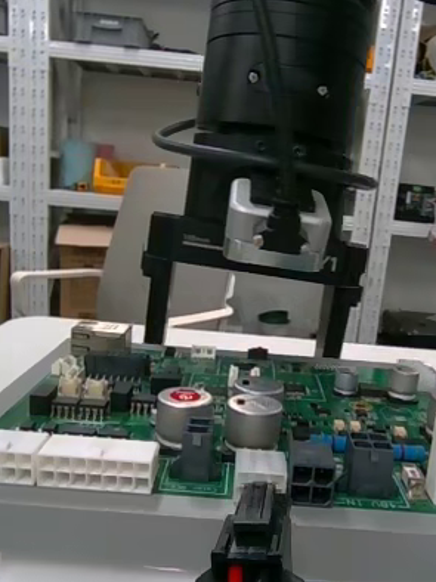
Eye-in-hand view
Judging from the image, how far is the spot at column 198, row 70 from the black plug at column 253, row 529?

2.39 m

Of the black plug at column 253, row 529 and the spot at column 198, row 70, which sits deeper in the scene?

the spot at column 198, row 70

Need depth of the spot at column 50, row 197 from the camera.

2.40 m

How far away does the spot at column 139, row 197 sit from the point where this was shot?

1.54 m

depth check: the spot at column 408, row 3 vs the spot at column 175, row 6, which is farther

the spot at column 175, row 6

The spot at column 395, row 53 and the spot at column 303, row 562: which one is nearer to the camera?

the spot at column 303, row 562

